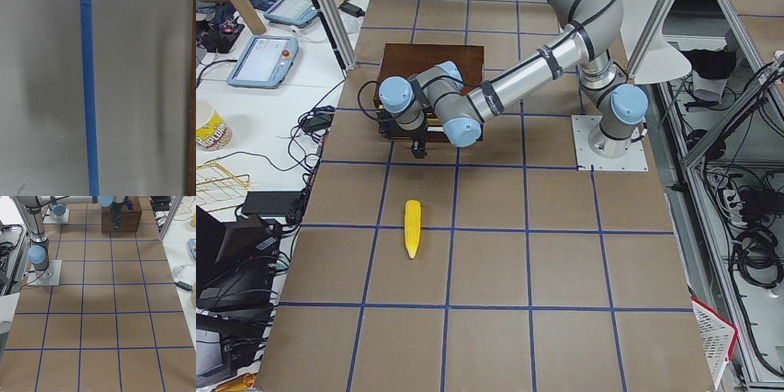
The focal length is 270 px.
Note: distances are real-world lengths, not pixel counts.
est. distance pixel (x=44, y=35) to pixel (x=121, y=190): 17.0 centimetres
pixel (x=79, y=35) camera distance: 24.4 centimetres
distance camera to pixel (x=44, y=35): 23.9 centimetres
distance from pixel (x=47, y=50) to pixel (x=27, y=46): 1.7 centimetres
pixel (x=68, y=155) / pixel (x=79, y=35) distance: 11.3 centimetres
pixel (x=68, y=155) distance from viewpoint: 26.1 centimetres
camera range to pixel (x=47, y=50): 24.1 centimetres
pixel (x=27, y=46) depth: 23.8 centimetres
